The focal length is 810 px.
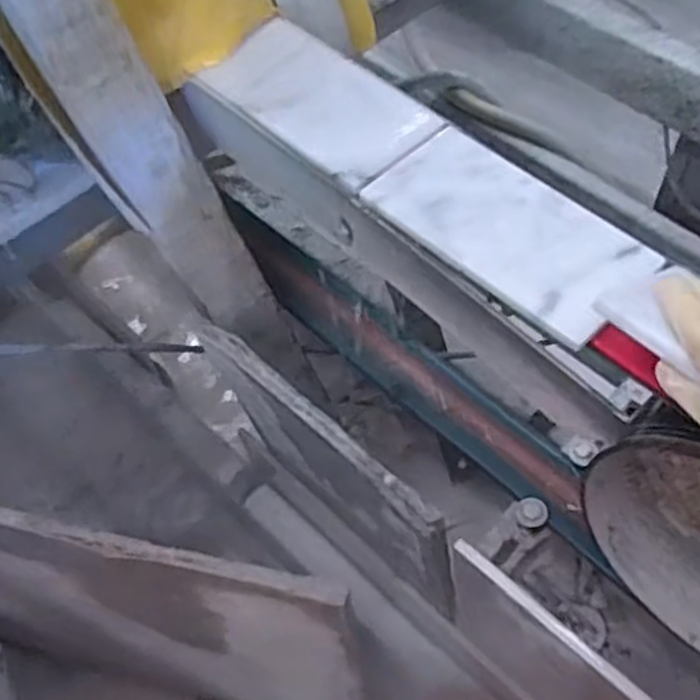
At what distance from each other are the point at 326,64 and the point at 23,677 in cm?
99.6

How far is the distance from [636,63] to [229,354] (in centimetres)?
78.4

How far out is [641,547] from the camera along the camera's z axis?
700 mm

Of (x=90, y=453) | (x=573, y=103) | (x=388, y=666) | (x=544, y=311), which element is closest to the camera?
(x=544, y=311)

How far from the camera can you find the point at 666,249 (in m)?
1.31

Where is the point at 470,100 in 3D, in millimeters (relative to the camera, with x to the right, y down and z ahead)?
(226, -465, 1517)

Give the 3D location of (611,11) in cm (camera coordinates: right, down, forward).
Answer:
(38.2, -49.3, 118.5)

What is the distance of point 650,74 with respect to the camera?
3.771 ft

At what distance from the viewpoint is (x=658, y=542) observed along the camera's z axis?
71.1 centimetres

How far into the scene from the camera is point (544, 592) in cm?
119.5

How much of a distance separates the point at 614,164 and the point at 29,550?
5.234ft

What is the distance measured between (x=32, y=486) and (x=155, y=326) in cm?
36.2

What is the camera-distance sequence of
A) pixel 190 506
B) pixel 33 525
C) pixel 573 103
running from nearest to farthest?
pixel 33 525 → pixel 190 506 → pixel 573 103

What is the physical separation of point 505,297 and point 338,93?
0.761 feet

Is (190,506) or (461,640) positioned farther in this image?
(190,506)

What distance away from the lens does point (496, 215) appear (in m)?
0.58

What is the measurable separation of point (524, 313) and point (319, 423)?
8.99 inches

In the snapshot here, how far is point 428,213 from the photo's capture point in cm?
58.2

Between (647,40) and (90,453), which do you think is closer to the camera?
(647,40)

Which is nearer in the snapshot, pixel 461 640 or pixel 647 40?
pixel 461 640

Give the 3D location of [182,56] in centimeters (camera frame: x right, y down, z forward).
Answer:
(-14.1, -24.7, 69.6)

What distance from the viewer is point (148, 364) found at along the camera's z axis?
123.6cm

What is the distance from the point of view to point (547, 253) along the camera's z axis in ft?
1.83
